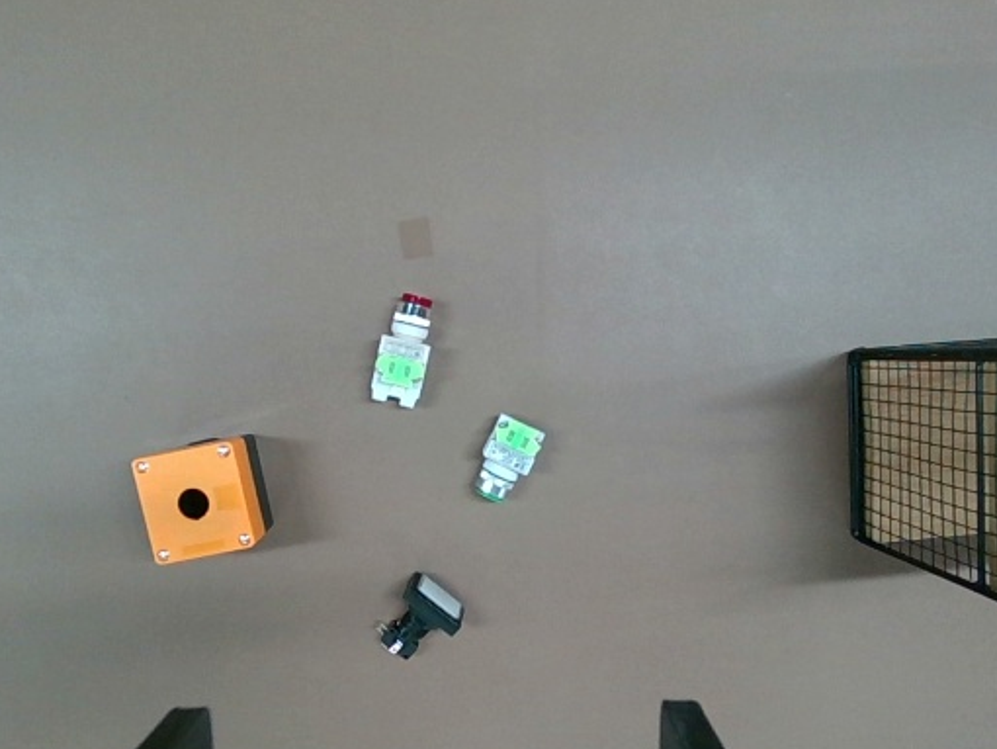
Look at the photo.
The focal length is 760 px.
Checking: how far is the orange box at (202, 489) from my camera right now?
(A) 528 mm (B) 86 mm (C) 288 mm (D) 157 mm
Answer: A
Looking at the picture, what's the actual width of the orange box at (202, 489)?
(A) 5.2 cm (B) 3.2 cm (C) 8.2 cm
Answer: C
